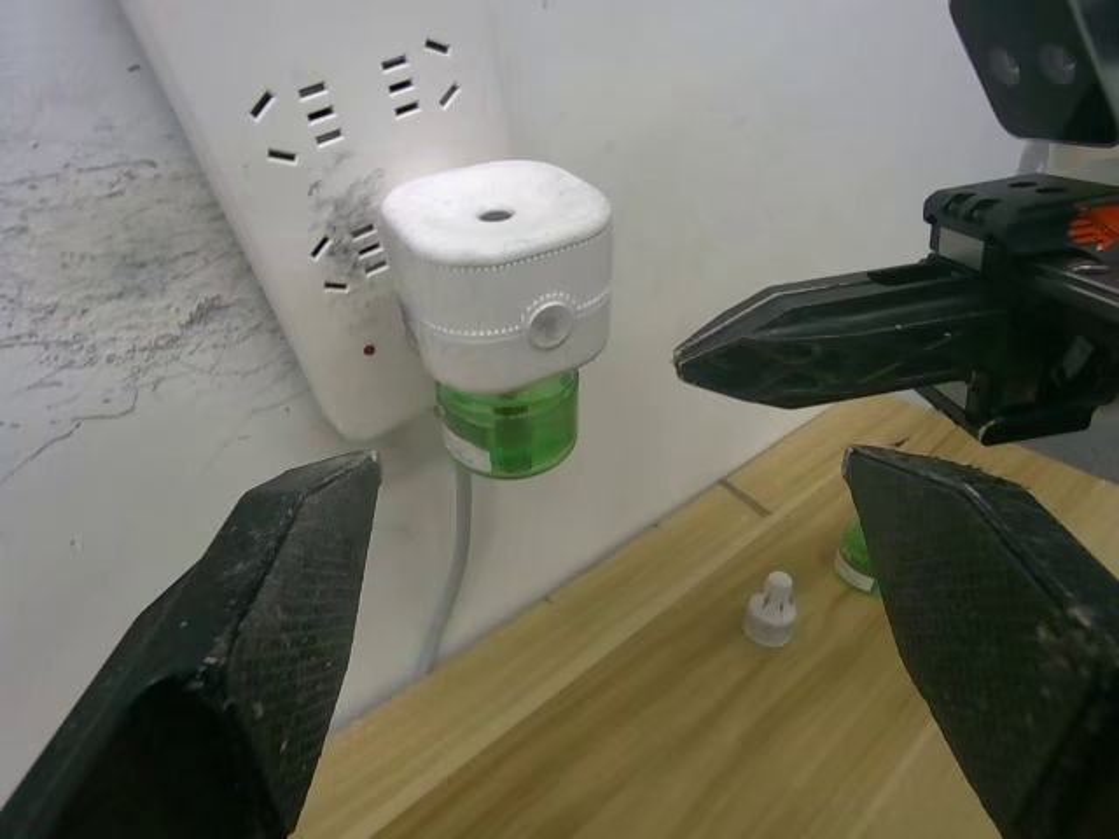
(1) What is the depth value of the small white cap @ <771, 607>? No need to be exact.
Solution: Along the camera's viewing axis, the small white cap @ <771, 607> is 0.36 metres out.
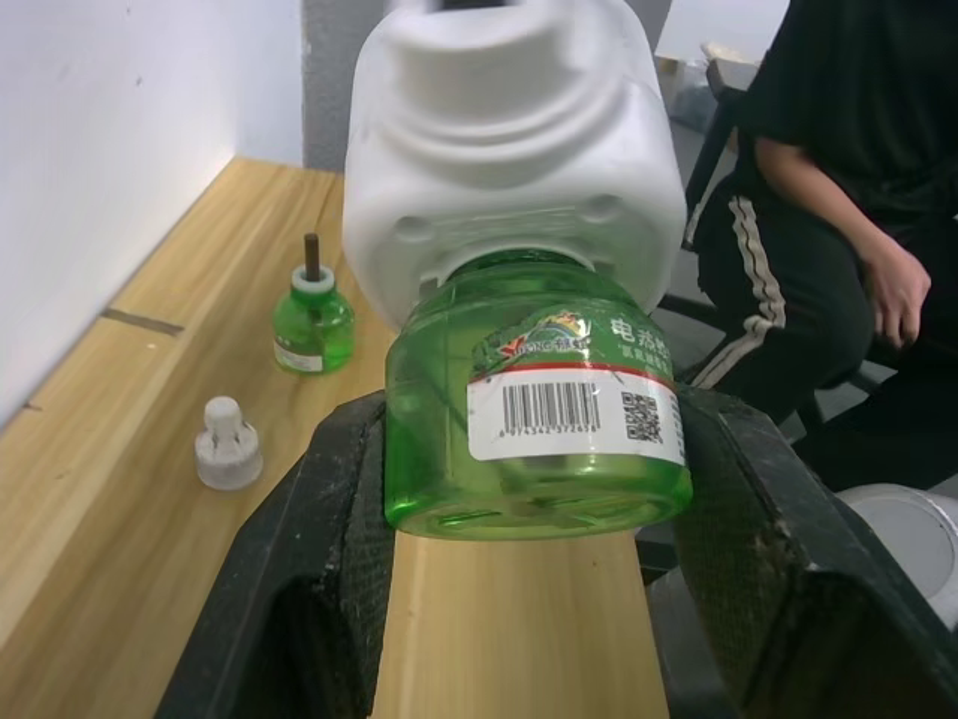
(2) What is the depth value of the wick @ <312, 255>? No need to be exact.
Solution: Along the camera's viewing axis, the wick @ <312, 255> is 0.29 metres out.
